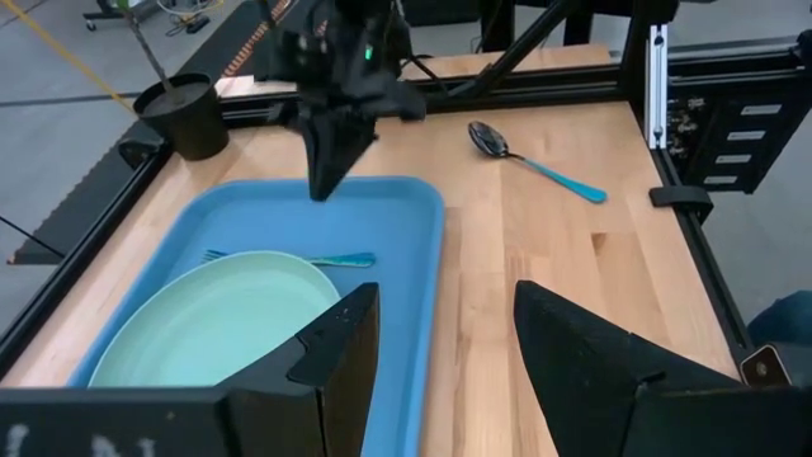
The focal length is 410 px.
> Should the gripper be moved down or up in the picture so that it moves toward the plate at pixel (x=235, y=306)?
down
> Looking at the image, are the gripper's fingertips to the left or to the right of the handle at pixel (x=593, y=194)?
left
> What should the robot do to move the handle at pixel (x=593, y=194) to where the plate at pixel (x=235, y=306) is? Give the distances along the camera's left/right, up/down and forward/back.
left: 40.3 centimeters; down: 12.5 centimeters; back: 2.8 centimeters
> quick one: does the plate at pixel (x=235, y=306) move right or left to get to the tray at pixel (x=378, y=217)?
right
